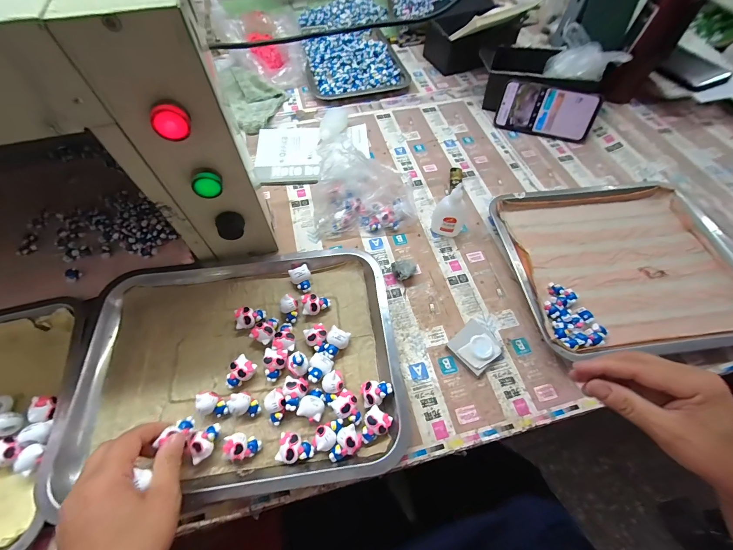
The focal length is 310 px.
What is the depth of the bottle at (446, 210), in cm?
44.6
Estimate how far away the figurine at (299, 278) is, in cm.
41.1
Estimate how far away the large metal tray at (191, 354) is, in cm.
35.6
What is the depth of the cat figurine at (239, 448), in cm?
30.5
